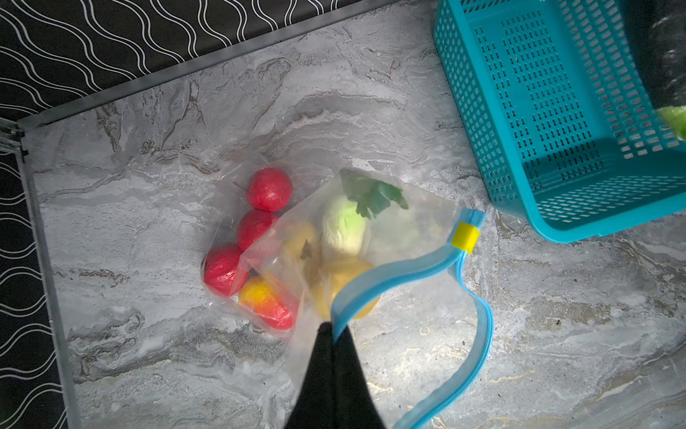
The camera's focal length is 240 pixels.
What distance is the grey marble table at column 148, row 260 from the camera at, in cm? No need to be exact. 34 centimeters
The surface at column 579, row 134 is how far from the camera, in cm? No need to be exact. 36 centimeters
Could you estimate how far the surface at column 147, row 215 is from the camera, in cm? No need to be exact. 35 centimeters
